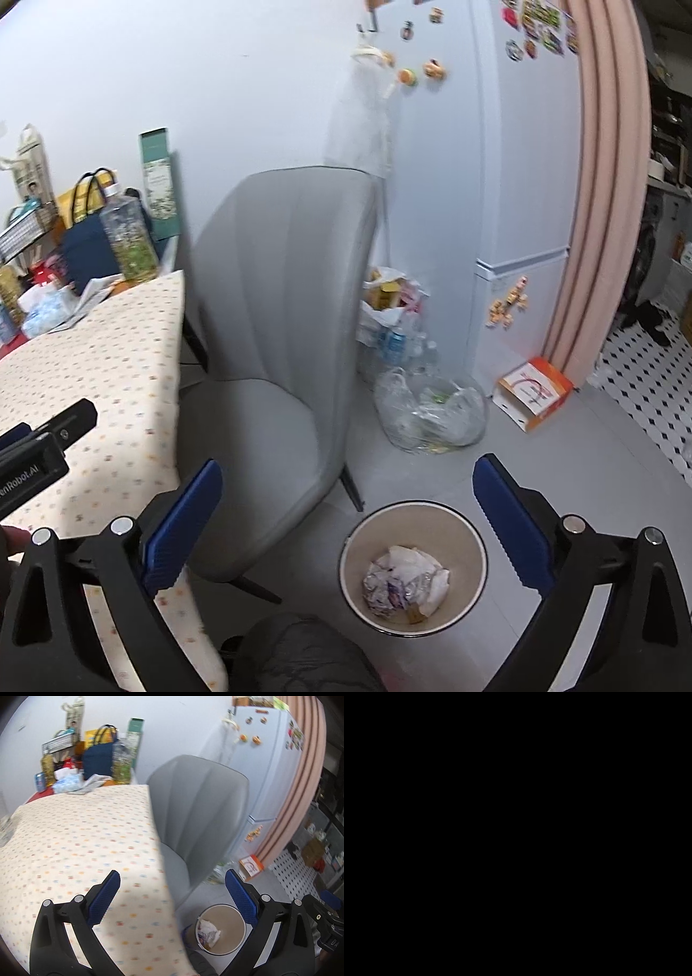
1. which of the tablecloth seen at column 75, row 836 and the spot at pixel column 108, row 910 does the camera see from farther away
the tablecloth seen at column 75, row 836
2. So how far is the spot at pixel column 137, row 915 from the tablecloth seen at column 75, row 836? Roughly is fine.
approximately 24 centimetres
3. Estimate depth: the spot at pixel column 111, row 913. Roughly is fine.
approximately 16 centimetres
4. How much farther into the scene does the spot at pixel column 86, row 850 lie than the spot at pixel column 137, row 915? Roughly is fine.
approximately 7 centimetres
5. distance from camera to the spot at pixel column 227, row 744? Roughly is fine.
approximately 82 centimetres
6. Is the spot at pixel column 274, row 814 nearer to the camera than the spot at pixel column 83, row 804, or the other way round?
the spot at pixel column 83, row 804
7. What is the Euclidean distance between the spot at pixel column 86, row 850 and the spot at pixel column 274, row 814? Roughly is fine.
approximately 129 centimetres
